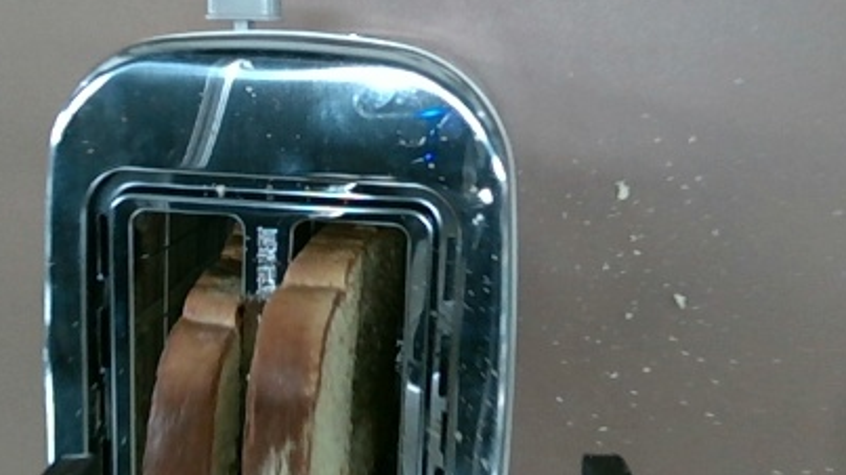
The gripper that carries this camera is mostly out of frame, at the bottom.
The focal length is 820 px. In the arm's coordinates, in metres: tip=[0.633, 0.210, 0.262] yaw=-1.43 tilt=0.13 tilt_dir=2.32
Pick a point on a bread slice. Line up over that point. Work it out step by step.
Bread slice: pixel (320, 377)
Where the gripper would land: (399, 297)
Gap right in the image ~ -0.016 m
Gap up in the image ~ -0.003 m
Image right, in the arm's axes = (cos(yaw), sin(yaw)) = (cos(-1.43), sin(-1.43)) = (0.140, -0.990)
Image up, in the arm's axes = (-sin(yaw), cos(yaw)) = (0.990, 0.140)
Move = gap right * image right + gap up * image up = -0.016 * (0.140, -0.990) + (-0.003) * (0.990, 0.140) = (-0.005, 0.015) m
Goal = tip + move = (0.633, 0.210) + (-0.005, 0.015) = (0.628, 0.225) m
Length of the move = sqrt((-0.005)**2 + 0.015**2) = 0.016 m
Lined up before moving (within 0.02 m)? 0.016 < 0.02, so yes
